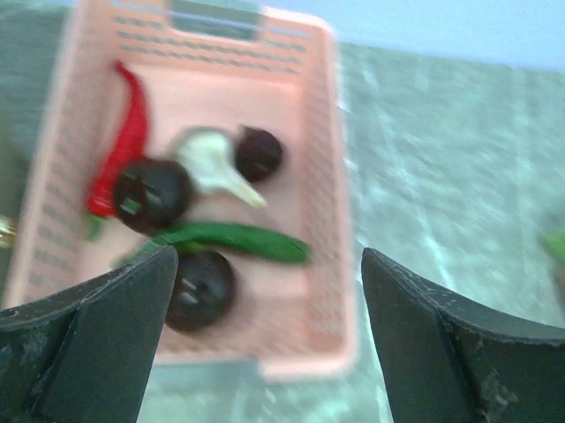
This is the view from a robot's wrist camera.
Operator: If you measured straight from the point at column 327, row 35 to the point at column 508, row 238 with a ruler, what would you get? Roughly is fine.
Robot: 30 centimetres
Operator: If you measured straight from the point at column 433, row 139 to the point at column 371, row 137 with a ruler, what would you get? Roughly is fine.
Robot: 8 centimetres
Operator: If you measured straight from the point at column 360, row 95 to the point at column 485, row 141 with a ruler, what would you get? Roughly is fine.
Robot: 17 centimetres
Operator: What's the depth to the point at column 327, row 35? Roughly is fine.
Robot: 31 centimetres
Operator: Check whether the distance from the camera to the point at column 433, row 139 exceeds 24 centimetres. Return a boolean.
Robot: true
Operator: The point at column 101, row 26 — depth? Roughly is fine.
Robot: 29 centimetres
